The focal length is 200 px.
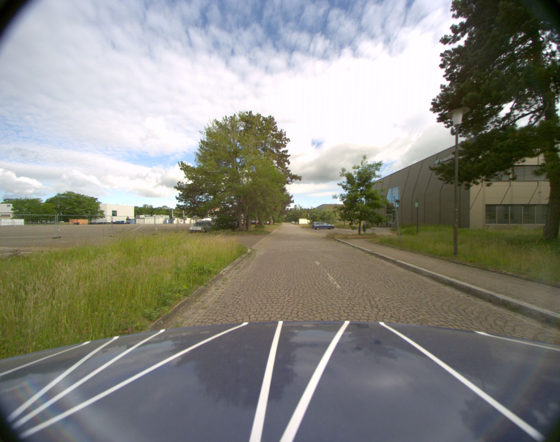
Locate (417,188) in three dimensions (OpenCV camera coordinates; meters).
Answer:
(20.06, -5.14, 28.81)

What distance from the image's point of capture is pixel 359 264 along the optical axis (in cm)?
787

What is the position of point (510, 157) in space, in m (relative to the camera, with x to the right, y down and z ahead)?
(9.70, -2.78, 8.30)

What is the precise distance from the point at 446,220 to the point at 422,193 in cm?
567

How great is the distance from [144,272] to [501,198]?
3055 centimetres

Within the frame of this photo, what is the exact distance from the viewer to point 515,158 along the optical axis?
7.78 meters

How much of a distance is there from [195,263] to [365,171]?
57.5 feet

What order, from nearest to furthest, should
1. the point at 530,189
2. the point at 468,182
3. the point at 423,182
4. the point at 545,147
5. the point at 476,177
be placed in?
the point at 545,147, the point at 476,177, the point at 468,182, the point at 530,189, the point at 423,182

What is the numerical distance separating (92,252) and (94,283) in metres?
3.07

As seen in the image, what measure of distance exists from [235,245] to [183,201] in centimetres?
2409

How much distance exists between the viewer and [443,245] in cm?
976

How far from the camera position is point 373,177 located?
58.6ft

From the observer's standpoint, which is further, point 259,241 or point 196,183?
point 196,183

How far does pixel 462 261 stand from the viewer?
6.97 metres

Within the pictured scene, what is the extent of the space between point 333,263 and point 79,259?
833 cm

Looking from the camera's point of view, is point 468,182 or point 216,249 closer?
point 216,249

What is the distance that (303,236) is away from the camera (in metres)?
20.8

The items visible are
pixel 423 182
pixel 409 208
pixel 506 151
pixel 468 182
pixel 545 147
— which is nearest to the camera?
pixel 545 147

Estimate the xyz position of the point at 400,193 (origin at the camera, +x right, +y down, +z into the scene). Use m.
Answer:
(20.22, -5.07, 33.37)

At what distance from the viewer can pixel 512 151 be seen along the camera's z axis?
7792 millimetres

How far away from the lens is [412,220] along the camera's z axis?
29891mm

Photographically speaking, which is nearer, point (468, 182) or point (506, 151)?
point (506, 151)

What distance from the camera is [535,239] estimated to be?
464 inches
